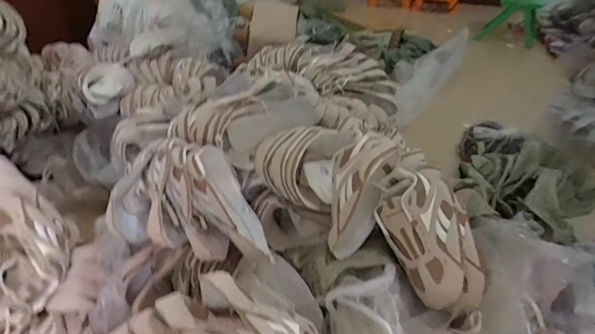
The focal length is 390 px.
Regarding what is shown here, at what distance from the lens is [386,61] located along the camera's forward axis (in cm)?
198.8

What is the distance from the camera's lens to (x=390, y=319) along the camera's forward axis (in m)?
0.62

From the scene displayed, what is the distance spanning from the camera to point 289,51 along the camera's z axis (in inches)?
49.40

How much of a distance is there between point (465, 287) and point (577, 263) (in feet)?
0.62

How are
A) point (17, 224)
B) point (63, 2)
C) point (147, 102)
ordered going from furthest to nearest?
point (63, 2) > point (147, 102) > point (17, 224)

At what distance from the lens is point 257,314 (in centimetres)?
61.4

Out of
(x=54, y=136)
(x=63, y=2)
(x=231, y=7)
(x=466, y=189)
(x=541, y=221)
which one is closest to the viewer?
(x=466, y=189)

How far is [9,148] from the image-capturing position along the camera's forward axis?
1.24m

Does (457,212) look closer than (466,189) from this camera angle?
Yes

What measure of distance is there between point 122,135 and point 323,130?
19.64 inches

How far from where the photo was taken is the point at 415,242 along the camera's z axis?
0.73 metres

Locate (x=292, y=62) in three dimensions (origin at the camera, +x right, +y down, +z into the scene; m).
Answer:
(-0.018, -0.343, 1.270)

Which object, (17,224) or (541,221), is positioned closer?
(17,224)

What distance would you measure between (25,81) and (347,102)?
1.07 metres

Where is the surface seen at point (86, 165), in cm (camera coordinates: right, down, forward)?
(-62.0, -0.6, 113.5)

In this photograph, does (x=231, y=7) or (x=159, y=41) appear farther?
(x=231, y=7)

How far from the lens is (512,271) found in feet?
2.48

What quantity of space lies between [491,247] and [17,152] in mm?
1395

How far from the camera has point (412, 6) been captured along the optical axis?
2637 millimetres

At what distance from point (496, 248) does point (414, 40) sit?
1500mm

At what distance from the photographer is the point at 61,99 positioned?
1.44 meters

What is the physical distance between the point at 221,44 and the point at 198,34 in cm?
9.9

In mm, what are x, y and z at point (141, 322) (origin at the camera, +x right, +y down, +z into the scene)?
(-256, 256, 636)
